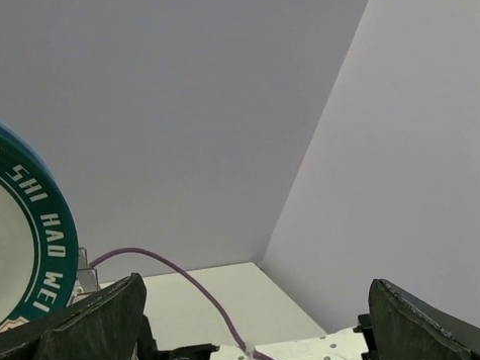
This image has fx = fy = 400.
Q1. do the fingertips overshoot the plate near (13, 238) when the gripper goes 5.2 centimetres forward?
a. No
b. Yes
A1. a.

Q2. Quick question: if the gripper goes left, does it move toward the plate near (13, 238)?
a. Yes
b. No
A2. a.

